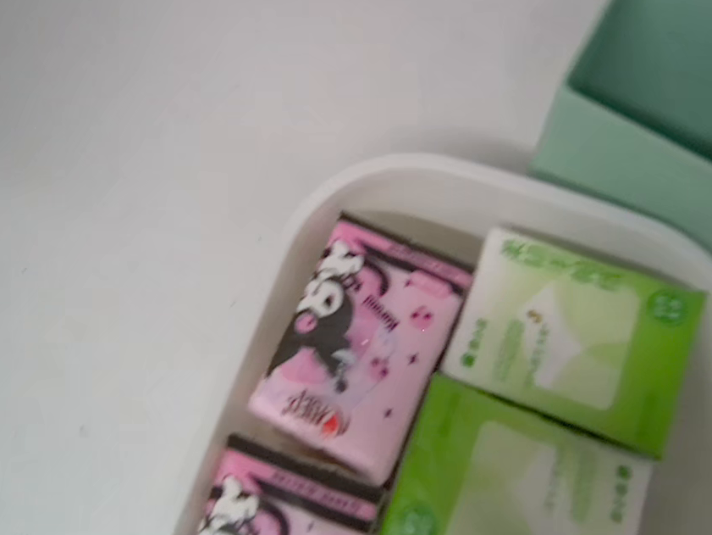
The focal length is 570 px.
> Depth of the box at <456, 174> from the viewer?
19.6 cm
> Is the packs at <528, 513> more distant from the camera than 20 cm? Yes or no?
No
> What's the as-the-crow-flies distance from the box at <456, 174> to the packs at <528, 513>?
10.4 cm
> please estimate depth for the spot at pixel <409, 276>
18.9 cm
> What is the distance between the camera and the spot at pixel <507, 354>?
17.9 cm
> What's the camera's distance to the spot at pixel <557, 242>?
19.4 cm
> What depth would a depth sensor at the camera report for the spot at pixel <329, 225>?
20.2 cm
